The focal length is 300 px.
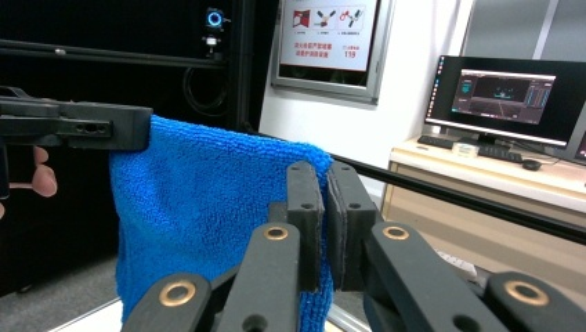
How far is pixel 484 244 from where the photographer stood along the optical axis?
1.226 metres

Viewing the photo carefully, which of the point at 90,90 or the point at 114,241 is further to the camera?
the point at 114,241

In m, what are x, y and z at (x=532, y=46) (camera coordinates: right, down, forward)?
(1.190, -0.591, 1.476)

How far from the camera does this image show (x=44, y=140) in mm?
148

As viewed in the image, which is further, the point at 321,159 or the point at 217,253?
the point at 217,253

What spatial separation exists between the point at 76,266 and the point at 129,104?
0.791 metres

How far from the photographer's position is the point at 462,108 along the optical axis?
4.990 feet

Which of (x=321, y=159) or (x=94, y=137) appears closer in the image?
(x=321, y=159)

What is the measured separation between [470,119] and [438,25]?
0.491 metres

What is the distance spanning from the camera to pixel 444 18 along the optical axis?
1.492 meters

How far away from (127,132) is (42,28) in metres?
1.134

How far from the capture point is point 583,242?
769mm

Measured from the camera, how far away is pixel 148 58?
3.859ft

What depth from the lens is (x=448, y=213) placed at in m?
1.295

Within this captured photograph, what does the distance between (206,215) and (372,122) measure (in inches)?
51.31

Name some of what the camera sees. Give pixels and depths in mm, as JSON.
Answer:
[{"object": "blue cloth", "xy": [201, 222], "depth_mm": 165}]

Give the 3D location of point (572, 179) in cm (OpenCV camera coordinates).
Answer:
(105.7, 5.0, 112.4)

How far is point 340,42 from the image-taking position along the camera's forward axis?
4.548 feet
